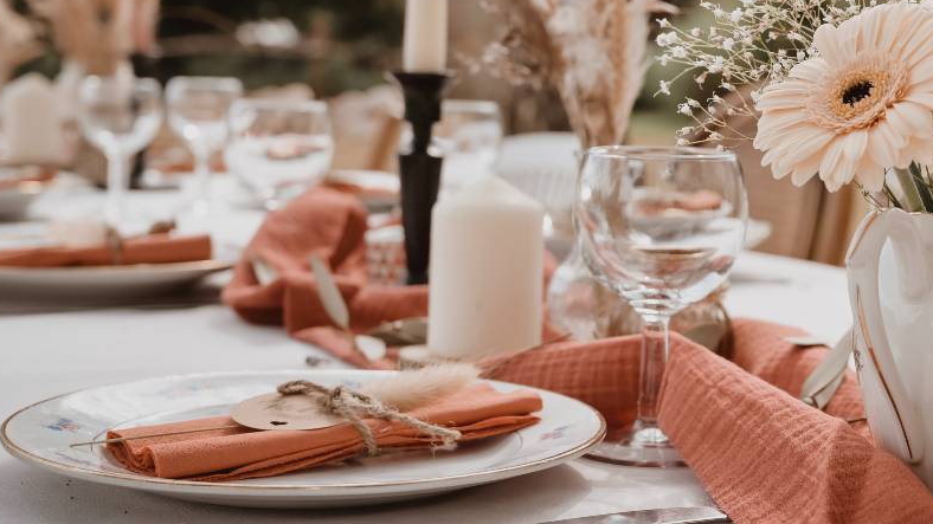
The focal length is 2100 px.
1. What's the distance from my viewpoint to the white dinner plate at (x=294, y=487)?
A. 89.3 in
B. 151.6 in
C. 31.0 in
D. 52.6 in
C
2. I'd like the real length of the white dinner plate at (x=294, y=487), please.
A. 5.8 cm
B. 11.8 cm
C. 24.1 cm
C
